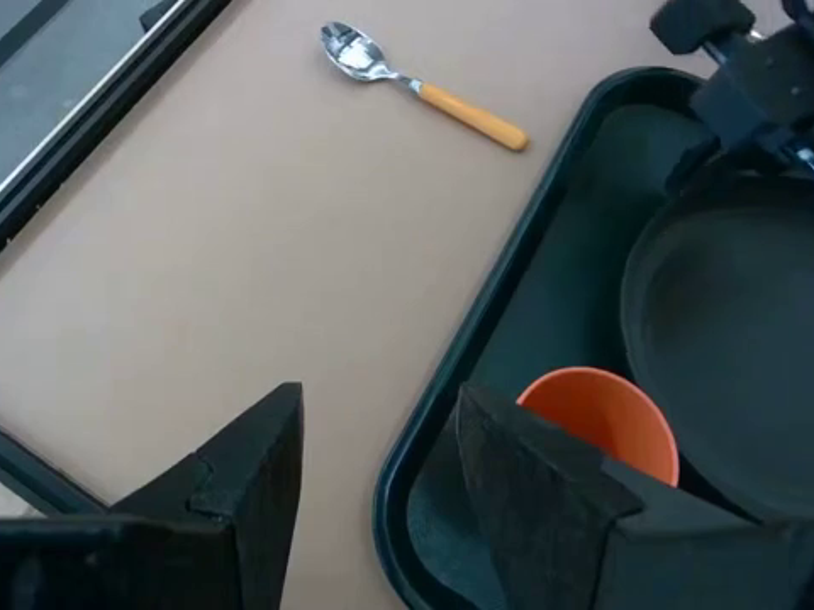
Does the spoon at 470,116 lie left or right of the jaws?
From what I can see, right.
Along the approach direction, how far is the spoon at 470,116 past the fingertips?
That'd be 0.36m.
